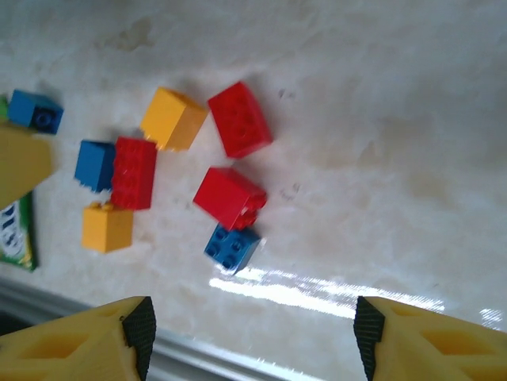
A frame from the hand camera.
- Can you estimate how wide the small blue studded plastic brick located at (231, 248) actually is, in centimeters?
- 3.4 centimeters.
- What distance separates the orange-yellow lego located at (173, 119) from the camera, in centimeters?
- 24.0 centimeters.
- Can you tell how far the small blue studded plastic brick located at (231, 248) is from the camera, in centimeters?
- 23.5 centimeters.
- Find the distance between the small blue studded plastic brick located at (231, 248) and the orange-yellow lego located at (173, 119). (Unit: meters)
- 0.108 meters.
